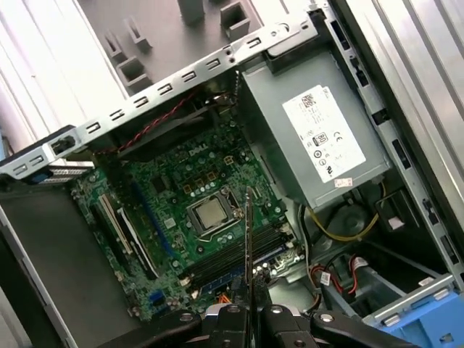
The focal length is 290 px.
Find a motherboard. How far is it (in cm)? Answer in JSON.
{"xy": [164, 215], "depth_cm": 38.9}
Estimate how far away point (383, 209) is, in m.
0.26
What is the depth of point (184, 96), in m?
0.24
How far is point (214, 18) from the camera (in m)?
0.40
